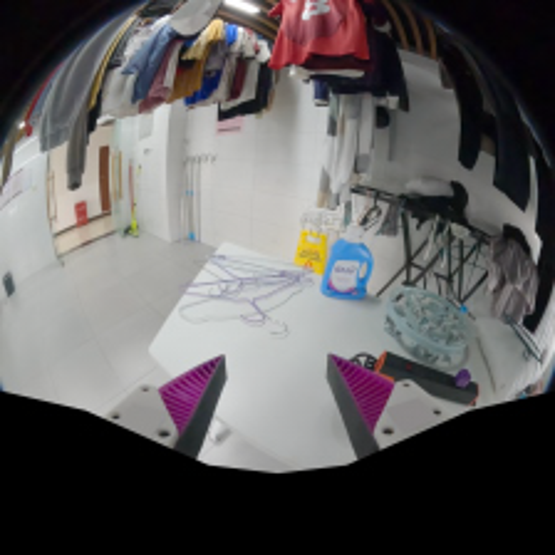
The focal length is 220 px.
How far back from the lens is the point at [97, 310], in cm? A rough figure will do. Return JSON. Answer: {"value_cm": 146}
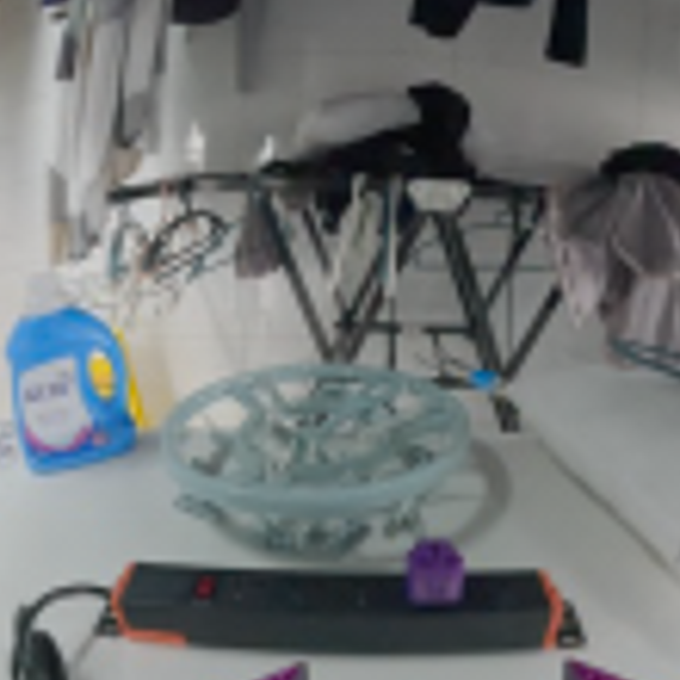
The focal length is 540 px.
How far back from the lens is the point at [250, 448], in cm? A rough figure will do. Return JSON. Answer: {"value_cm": 55}
